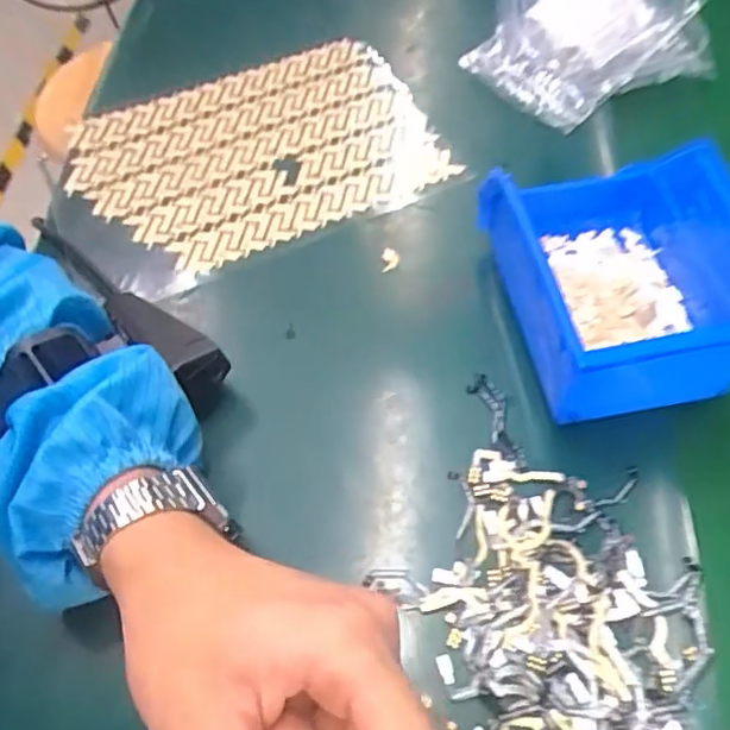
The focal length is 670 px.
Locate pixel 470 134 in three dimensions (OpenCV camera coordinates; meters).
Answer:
(0.072, -0.158, 0.461)

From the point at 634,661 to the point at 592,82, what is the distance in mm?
367

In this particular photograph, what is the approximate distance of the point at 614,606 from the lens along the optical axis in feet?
0.928

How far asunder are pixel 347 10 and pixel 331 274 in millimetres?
317

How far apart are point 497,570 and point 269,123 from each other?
32.8 centimetres

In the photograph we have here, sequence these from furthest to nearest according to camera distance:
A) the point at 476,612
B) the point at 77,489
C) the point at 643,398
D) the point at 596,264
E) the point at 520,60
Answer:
the point at 520,60
the point at 596,264
the point at 643,398
the point at 476,612
the point at 77,489

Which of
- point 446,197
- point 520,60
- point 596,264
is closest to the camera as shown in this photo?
point 596,264

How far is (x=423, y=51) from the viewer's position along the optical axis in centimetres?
50.7

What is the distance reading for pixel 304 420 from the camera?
353mm

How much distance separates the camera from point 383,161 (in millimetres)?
439

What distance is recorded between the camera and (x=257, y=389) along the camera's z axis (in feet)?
1.185

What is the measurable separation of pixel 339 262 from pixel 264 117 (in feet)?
0.445

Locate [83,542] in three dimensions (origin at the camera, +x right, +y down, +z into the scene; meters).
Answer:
(-0.105, 0.066, 0.251)

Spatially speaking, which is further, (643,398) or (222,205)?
(222,205)

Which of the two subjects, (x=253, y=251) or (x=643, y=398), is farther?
(x=253, y=251)

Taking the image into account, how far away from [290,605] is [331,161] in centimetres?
31.2

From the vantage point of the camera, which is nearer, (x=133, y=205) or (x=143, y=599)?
(x=143, y=599)

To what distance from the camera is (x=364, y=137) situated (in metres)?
0.450

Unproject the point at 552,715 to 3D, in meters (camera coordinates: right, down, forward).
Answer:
(0.073, 0.136, 0.262)

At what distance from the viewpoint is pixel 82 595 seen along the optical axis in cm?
27.1

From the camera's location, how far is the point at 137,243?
1.352 feet

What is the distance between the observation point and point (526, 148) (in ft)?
1.506

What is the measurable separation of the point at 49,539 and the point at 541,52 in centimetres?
42.5
